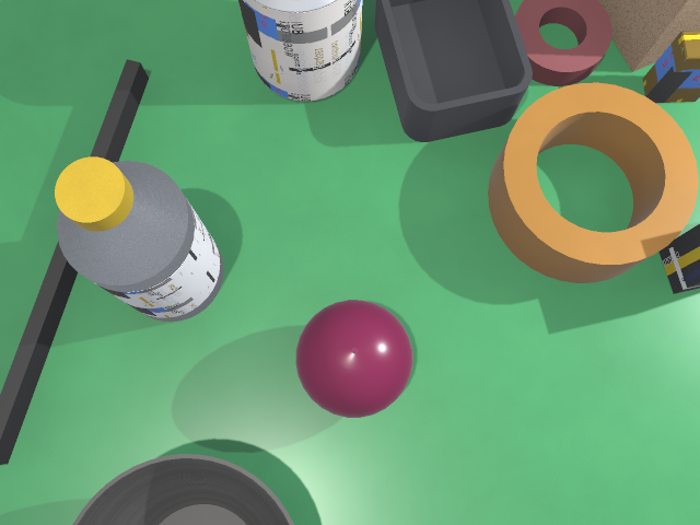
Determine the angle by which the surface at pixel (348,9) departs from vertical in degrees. 0
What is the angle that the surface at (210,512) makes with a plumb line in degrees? 90
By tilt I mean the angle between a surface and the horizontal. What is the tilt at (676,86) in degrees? 90
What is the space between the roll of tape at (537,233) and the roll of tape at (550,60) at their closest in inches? 0.9
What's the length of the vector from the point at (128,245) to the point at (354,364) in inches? 5.1
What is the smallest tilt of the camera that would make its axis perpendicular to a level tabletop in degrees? 14
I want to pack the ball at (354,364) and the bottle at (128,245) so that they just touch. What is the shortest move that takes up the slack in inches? 2.5
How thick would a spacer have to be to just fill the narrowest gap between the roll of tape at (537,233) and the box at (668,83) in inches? 1.1
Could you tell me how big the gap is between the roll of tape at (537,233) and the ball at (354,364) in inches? 3.6
